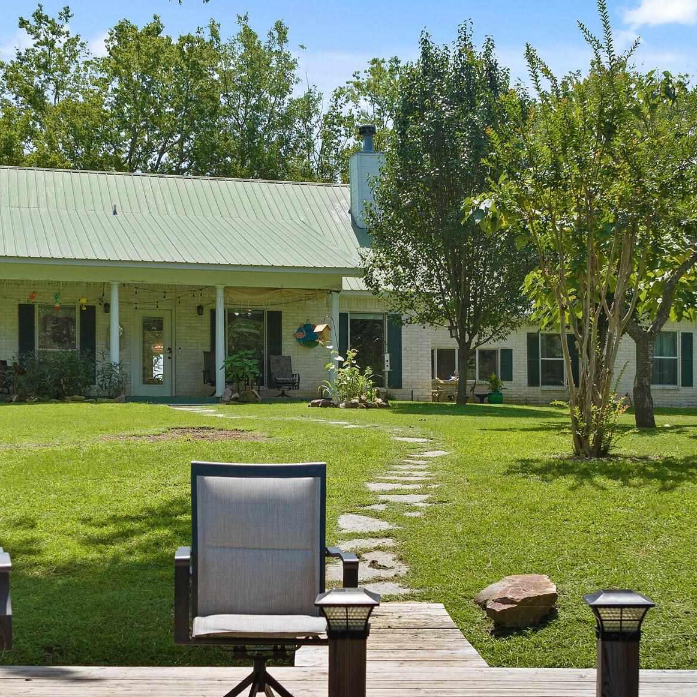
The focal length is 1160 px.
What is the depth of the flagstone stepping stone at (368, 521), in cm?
819.5
